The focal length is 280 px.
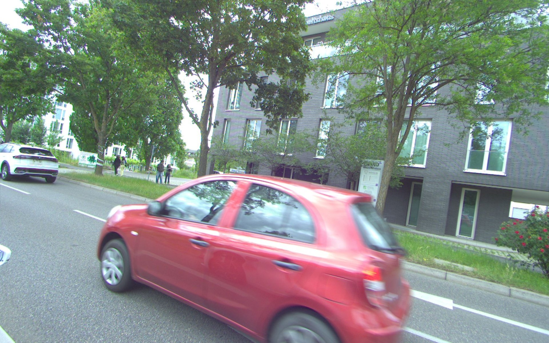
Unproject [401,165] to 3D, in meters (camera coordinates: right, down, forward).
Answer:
(5.67, -0.60, 12.76)

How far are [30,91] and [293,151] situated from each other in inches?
642

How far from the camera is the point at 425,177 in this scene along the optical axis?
15.7 meters

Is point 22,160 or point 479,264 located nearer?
point 479,264

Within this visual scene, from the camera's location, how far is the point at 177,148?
34.8m

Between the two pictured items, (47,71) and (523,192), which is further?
(47,71)

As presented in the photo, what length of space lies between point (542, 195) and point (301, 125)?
47.3 ft

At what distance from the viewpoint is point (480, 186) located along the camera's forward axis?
15.4m

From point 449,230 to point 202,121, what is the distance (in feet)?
47.6

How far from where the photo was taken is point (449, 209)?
16020mm

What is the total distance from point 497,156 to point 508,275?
11.1 metres

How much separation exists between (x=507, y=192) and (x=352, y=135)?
846 cm

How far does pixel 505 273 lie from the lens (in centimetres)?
580

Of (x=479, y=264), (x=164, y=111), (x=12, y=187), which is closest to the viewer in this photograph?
(x=479, y=264)

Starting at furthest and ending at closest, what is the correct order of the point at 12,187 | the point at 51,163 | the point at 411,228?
the point at 51,163, the point at 12,187, the point at 411,228

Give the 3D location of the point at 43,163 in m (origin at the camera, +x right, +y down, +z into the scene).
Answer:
(-9.42, -0.63, 11.43)

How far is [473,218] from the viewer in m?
15.6

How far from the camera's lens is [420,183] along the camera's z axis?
1737 cm

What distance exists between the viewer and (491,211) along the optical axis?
1503 cm

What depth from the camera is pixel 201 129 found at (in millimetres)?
11944

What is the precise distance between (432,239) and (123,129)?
33.6 meters

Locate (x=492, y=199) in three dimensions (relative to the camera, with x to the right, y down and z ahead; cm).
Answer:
(1154, 101, 1500)

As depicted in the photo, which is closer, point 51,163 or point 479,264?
point 479,264
